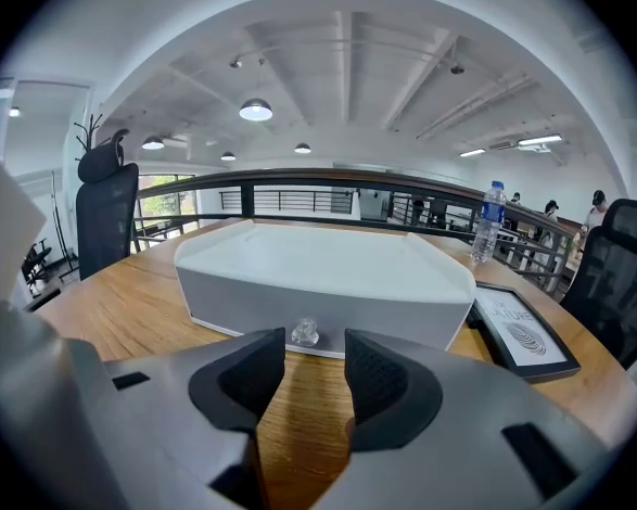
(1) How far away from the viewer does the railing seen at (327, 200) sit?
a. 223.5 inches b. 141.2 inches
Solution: a
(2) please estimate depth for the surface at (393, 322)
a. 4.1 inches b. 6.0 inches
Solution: a
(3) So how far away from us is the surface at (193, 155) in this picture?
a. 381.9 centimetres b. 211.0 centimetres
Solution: a
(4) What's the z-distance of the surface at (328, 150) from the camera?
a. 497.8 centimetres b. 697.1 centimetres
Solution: a
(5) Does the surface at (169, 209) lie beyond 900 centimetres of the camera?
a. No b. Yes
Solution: a
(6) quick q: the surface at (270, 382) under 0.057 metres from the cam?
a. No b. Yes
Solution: a
